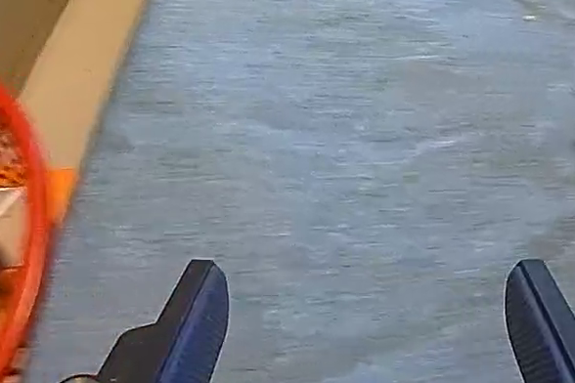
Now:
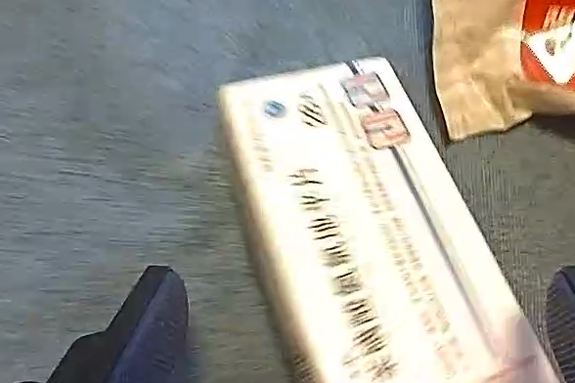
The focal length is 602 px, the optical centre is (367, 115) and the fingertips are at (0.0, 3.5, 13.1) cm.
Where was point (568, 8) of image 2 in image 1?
out of view
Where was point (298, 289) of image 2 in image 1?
out of view
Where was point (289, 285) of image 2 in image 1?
out of view
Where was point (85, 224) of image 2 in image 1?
[515, 213]
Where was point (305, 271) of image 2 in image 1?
out of view
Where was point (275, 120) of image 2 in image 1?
out of view
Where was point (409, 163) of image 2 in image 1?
out of view
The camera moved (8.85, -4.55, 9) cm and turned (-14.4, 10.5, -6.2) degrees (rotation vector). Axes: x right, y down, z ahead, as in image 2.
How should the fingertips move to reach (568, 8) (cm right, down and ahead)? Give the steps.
Same point in image 1: out of view, so can't triangulate
Depth ≈ 18.4 cm
Right of the camera ≈ 6.5 cm
Down from the camera ≈ -3.5 cm
Offset = (right, down, depth) - fingertips = (6.5, -3.5, 18.4) - (0.0, 3.5, 13.1) = (6.5, -7.0, 5.3) cm
Is that point where the fingertips would close? no
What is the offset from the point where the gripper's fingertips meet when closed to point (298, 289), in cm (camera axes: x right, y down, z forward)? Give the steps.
Same point in image 1: out of view, so can't triangulate
Depth ≈ 13.0 cm
Right of the camera = (x - centre x) · depth / focal length = (298 - 367) · 13.0 / 602 = -1.5 cm
Down from the camera = (y - centre y) · depth / focal length = (289 - 115) · 13.0 / 602 = 3.8 cm
Offset = (right, down, depth) - fingertips = (-1.5, 3.8, 13.0) - (0.0, 3.5, 13.1) = (-1.5, 0.3, -0.1) cm
Is that point where the fingertips would close? yes
